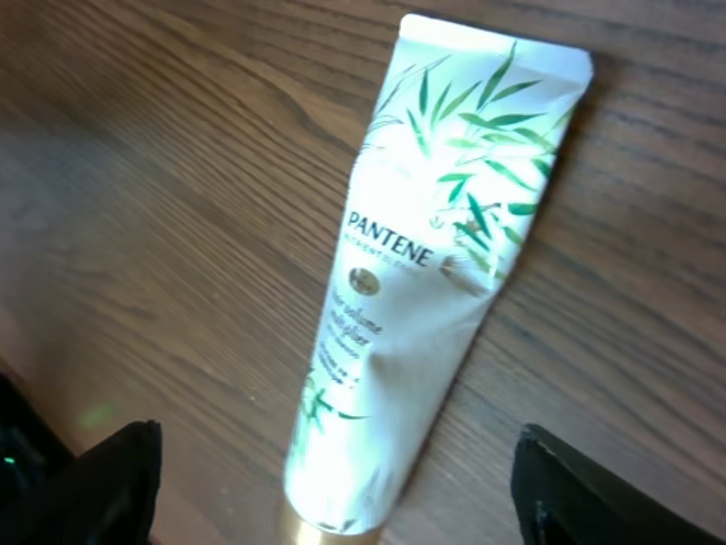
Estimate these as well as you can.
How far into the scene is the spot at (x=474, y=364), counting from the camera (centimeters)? 19.2 cm
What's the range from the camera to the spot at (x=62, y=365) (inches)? 14.6 in
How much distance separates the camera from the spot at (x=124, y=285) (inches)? 11.7 in
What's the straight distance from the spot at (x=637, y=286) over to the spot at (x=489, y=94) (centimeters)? 7.6 cm
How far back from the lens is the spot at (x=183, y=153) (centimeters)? 24.1 cm
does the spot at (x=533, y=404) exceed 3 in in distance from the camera yes
